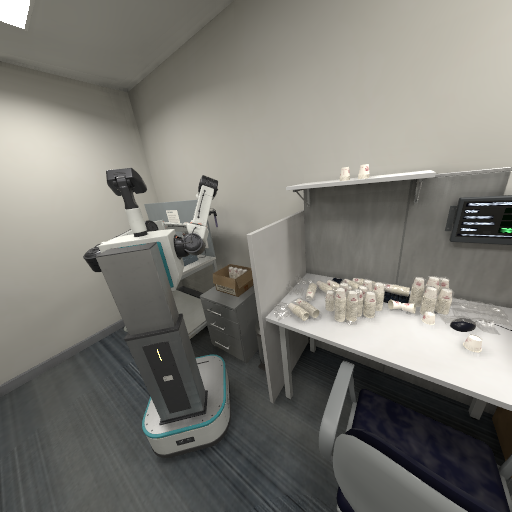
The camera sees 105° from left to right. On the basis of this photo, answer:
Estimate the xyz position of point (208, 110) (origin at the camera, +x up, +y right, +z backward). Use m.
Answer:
(1.249, -0.408, -1.682)

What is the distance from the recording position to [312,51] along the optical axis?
1134mm

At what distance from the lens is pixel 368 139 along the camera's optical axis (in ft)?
3.700

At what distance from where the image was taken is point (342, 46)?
1.053 metres

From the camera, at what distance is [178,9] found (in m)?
1.289

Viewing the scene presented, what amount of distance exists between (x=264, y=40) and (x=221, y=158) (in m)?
0.810

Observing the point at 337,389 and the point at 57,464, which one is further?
the point at 57,464

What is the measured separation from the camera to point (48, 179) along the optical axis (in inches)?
71.13

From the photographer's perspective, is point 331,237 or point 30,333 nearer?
point 331,237

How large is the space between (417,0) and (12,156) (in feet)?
9.368

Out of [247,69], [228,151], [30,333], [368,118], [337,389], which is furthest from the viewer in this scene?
[30,333]

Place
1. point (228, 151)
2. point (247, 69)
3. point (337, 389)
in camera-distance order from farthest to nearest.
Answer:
point (228, 151), point (247, 69), point (337, 389)

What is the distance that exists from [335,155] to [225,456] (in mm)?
1954

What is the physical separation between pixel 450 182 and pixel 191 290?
9.541 feet

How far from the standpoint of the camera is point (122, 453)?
1232 millimetres

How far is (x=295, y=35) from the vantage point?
45.42 inches

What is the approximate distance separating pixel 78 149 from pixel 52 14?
3.247 feet

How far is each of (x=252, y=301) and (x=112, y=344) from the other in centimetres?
173.7

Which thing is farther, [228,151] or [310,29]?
[228,151]

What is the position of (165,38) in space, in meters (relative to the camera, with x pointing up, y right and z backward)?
(1.683, -0.700, -1.516)

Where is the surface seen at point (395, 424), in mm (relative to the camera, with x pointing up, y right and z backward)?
(-696, 577, -810)

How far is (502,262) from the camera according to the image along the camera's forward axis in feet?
3.087

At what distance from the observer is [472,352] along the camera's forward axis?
0.781 metres
